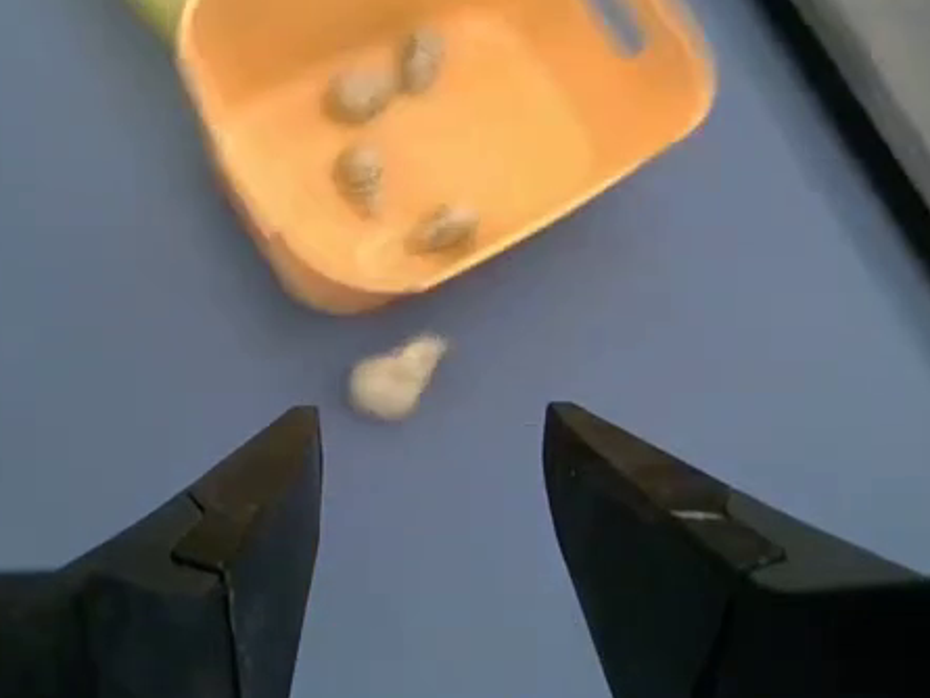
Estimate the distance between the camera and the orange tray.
26 cm
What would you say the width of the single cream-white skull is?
2 cm
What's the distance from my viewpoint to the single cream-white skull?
21 cm
